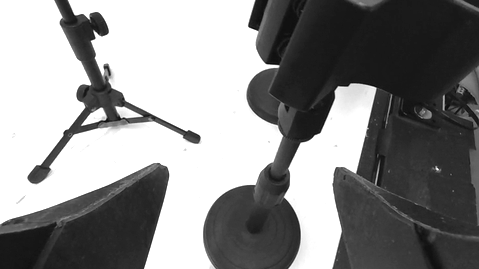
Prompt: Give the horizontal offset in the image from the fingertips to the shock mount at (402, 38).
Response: right 48 millimetres

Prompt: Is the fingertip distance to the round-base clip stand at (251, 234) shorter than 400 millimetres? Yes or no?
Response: yes

